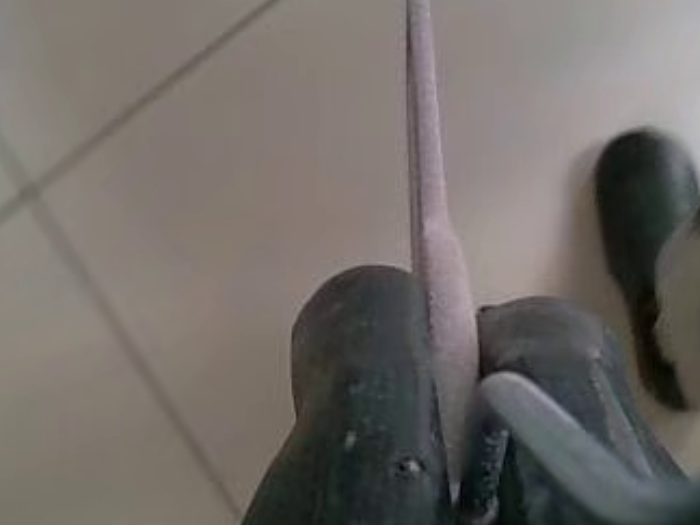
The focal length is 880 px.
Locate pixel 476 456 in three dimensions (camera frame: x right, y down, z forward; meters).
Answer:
(0.011, 0.017, 0.075)

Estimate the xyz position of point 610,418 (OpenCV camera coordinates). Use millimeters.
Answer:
(23, 14, 78)

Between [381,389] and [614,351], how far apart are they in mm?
29

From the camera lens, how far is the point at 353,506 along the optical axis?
62mm

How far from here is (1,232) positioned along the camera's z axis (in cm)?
69.0

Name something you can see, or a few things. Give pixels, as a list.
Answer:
- thin grey hanger (621, 478)

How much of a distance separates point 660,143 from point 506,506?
0.513 m

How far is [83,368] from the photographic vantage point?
688 millimetres

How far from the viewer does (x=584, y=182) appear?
560mm

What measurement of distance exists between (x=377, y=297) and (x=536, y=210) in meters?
0.503

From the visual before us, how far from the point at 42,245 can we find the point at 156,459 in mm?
187

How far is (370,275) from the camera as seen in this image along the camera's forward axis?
89mm

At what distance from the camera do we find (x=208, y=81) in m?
0.612

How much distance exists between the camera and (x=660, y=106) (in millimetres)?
542

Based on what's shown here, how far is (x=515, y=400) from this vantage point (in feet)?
0.245
